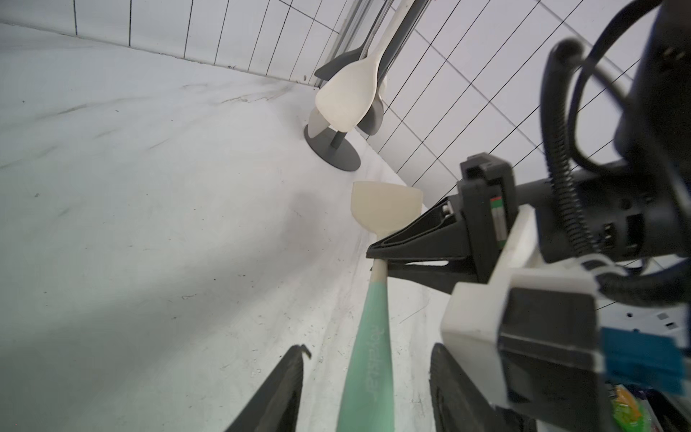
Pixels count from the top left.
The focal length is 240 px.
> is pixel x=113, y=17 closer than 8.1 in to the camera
No.
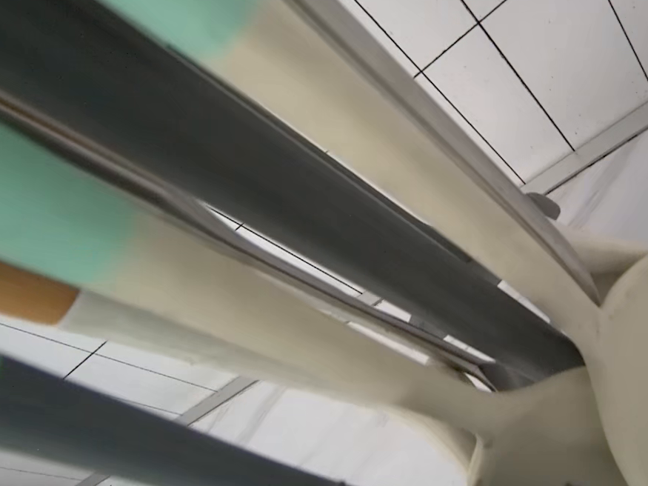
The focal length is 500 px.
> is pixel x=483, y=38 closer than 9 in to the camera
No.
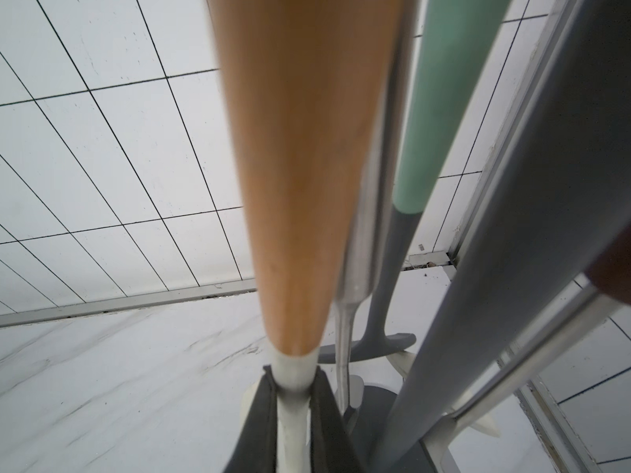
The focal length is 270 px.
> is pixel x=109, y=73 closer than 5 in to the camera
No.
